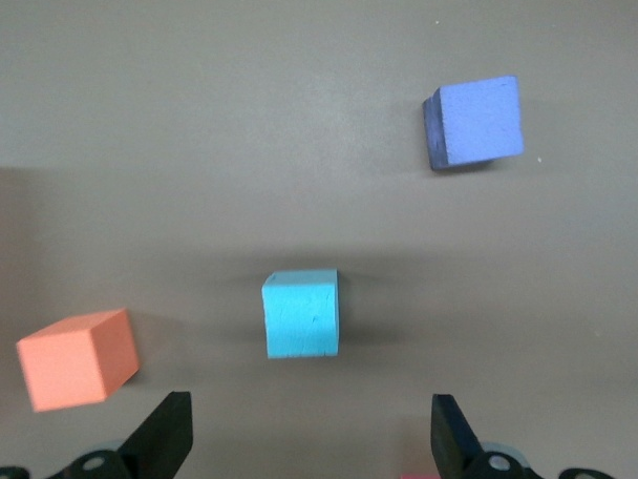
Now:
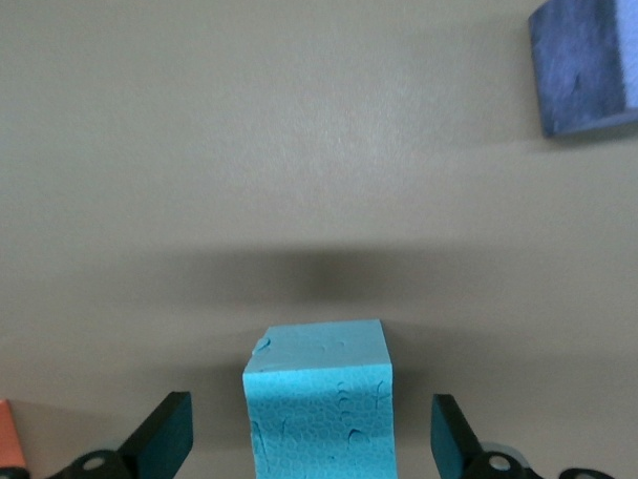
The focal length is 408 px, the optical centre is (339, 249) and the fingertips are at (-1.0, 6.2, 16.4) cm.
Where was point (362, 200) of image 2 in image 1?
[328, 201]
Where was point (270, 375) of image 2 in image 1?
[274, 288]
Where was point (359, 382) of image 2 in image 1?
[318, 294]
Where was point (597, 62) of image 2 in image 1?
[441, 138]
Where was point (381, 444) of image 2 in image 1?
[328, 325]
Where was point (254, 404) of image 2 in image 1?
[267, 301]
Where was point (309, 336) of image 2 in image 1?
[295, 275]
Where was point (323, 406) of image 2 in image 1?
[300, 304]
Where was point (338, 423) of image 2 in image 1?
[307, 313]
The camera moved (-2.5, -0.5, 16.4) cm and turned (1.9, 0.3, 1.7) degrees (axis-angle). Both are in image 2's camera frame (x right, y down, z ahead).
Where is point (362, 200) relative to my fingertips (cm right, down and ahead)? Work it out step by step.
Same point in image 1: (328, 201)
Lens distortion: small
With the camera's turn undone = (328, 201) rotated by (-1.9, -0.3, -1.7) degrees = (325, 215)
Parallax in x = 325 − 362 = -37 px
Pixels from centre = 325 − 339 = -14 px
Depth = (focal length × move right − pixels from centre × move ahead) ÷ parallax = (408 × (-2.5) − (-14) × 16.4) ÷ (-37) = (-1020 − (-229.6)) ÷ (-37) = -790.4 ÷ (-37) = 21.4 cm
Right of the camera = (x − centre x) × depth ÷ focal length = (362 − 339) × 21.4 ÷ 408 = 1.2 cm
Down from the camera = (y − centre y) × depth ÷ focal length = (200 − 249) × 21.4 ÷ 408 = -2.6 cm
From the fingertips = (right, down, depth) − fingertips = (1.2, -2.6, 21.4) − (-1.0, 6.2, 16.4) = (2.2, -8.8, 5.0) cm
Between the fingers? no
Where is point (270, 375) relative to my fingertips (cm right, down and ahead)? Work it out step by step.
Same point in image 1: (274, 288)
Lens distortion: small
With the camera's turn undone = (274, 288) rotated by (-1.9, -0.3, -1.7) degrees = (273, 304)
Parallax in y = 304 − 375 = -71 px
Pixels from centre = 304 − 249 = 55 px
Depth = (focal length × move down − pixels from centre × move ahead) ÷ parallax = (408 × (-0.5) − 55 × 16.4) ÷ (-71) = (-204 − 902) ÷ (-71) = -1106 ÷ (-71) = 15.6 cm
Right of the camera = (x − centre x) × depth ÷ focal length = (270 − 339) × 15.6 ÷ 408 = -2.6 cm
Down from the camera = (y − centre y) × depth ÷ focal length = (375 − 249) × 15.6 ÷ 408 = 4.8 cm
From the fingertips = (right, down, depth) − fingertips = (-2.6, 4.8, 15.6) − (-1.0, 6.2, 16.4) = (-1.6, -1.4, -0.8) cm
Between the fingers? maybe
